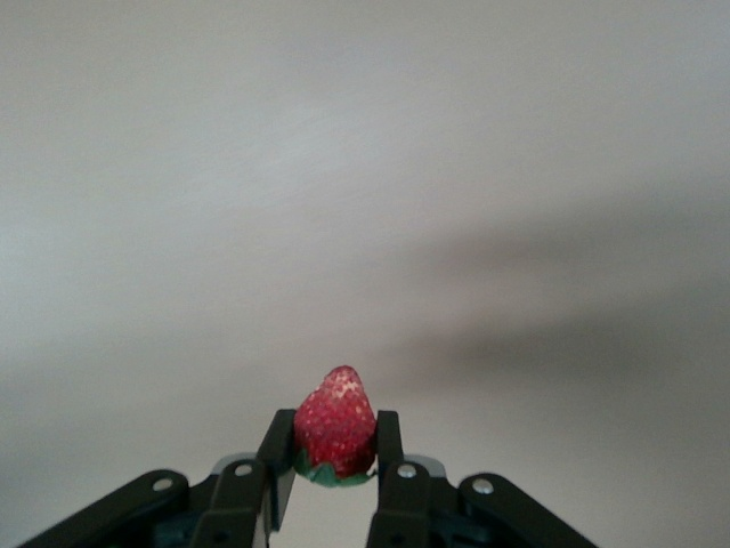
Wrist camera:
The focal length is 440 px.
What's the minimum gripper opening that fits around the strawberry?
2.7 cm

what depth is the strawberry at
14.3 cm

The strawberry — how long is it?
3.8 cm

